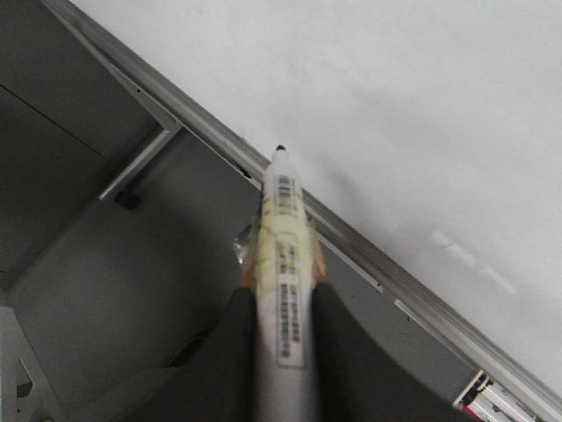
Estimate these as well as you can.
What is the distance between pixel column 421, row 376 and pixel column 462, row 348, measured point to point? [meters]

approximately 0.856 meters

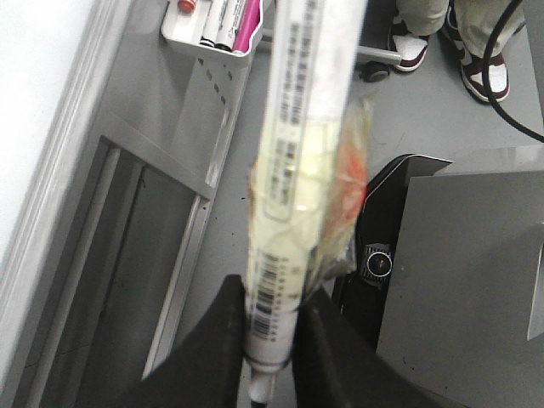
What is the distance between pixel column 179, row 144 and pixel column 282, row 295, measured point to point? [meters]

approximately 0.419 meters

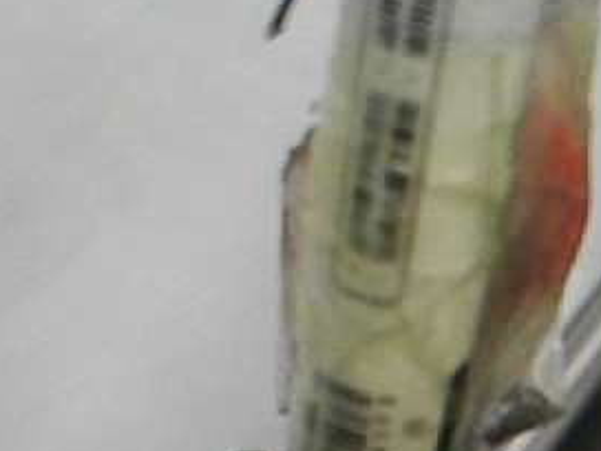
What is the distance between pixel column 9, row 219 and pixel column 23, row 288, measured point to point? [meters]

approximately 0.014 meters

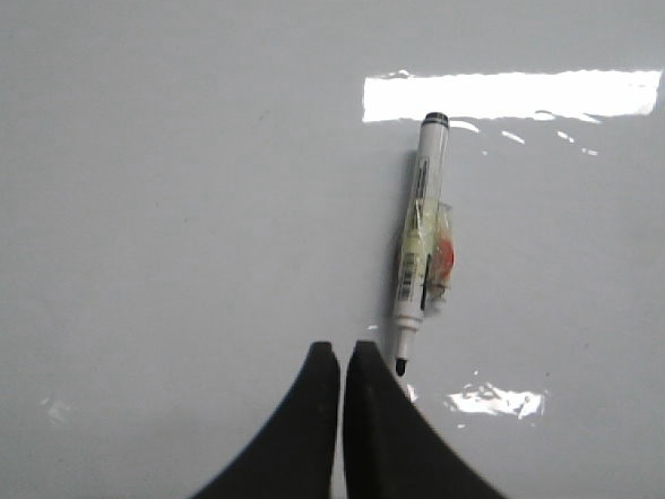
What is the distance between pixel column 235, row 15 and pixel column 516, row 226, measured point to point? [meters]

approximately 0.205 meters

